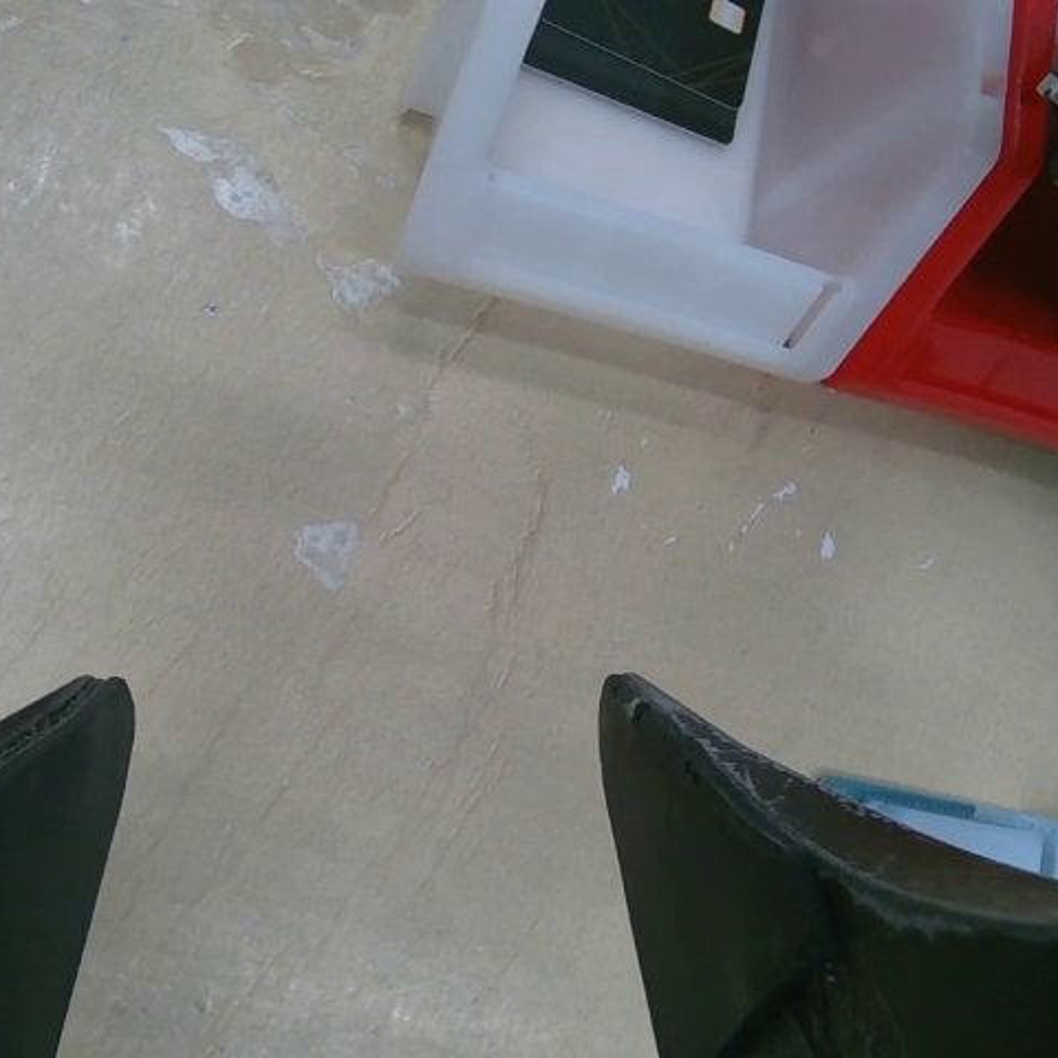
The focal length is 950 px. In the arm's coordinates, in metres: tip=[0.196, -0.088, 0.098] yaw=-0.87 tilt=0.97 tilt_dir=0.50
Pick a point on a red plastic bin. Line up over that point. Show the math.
Red plastic bin: pixel (1030, 342)
Where the gripper would land: (273, 678)
Gap right in the picture: about 0.188 m
Gap up in the picture: about 0.088 m
Picture right, in the arm's axes = (cos(yaw), sin(yaw)) = (cos(-0.87), sin(-0.87)) = (0.645, -0.764)
Picture up, in the arm's axes = (-sin(yaw), cos(yaw)) = (0.764, 0.645)
Move = gap right * picture right + gap up * picture up = 0.188 * (0.645, -0.764) + 0.088 * (0.764, 0.645) = (0.188, -0.087) m
Target = tip + move = (0.196, -0.088) + (0.188, -0.087) = (0.384, -0.175) m
Length of the move = sqrt(0.188^2 + (-0.087)^2) = 0.207 m
Lined up to begin with (within 0.02 m)? 0.207 >= 0.02, so no
